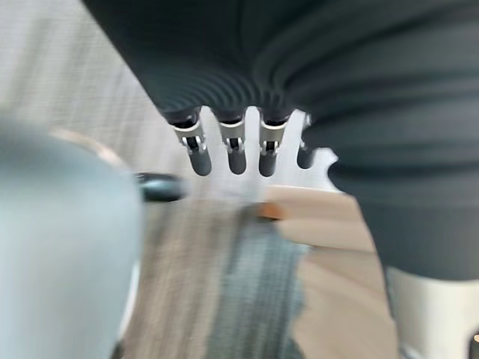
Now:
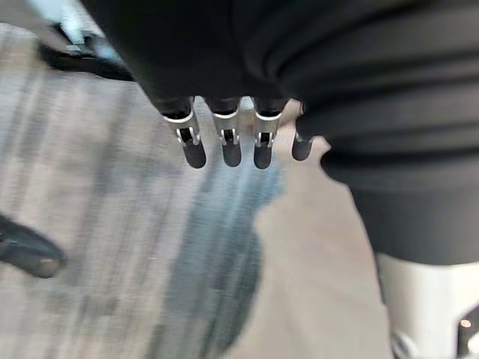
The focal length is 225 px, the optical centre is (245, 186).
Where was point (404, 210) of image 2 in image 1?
on the gripper
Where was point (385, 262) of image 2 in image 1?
on the gripper
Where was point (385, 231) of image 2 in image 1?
on the gripper
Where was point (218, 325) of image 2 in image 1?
out of view
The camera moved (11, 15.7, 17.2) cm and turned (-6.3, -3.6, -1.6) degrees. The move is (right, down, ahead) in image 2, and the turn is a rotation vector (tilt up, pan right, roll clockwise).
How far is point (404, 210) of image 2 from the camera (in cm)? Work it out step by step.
Match in image 1: it moves with the camera, so can't triangulate
Depth by eye ≈ 6.1 cm
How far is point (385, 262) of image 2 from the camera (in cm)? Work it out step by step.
Match in image 1: it moves with the camera, so can't triangulate
Depth by eye ≈ 7.5 cm
